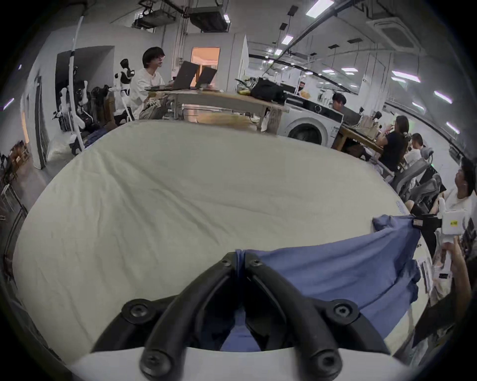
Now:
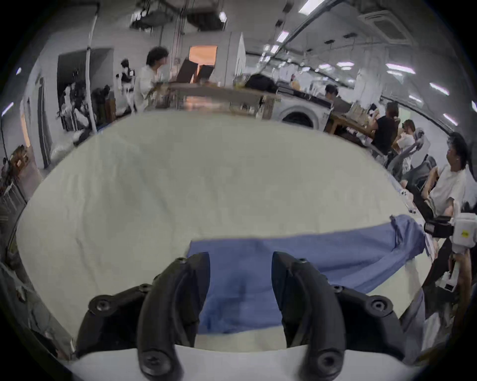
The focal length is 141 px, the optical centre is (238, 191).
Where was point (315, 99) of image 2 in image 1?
[326, 111]
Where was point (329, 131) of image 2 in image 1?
[337, 145]
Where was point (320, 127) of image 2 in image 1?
[329, 140]
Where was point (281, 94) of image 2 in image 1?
[289, 105]
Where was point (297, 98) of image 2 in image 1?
[306, 110]
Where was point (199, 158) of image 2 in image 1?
[197, 214]
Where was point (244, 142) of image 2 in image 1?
[253, 179]
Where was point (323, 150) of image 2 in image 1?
[339, 180]
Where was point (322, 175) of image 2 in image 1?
[342, 225]
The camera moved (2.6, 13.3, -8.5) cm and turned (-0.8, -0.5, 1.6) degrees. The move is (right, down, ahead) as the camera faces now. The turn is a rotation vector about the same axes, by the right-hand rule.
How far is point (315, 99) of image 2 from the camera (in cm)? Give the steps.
In image 1: (326, 111)
Lens distortion: too large to triangulate
Depth by eye ≈ 100.9 cm
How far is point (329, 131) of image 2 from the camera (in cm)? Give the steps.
In image 1: (337, 145)
Lens distortion: too large to triangulate
Depth by eye ≈ 125.3 cm
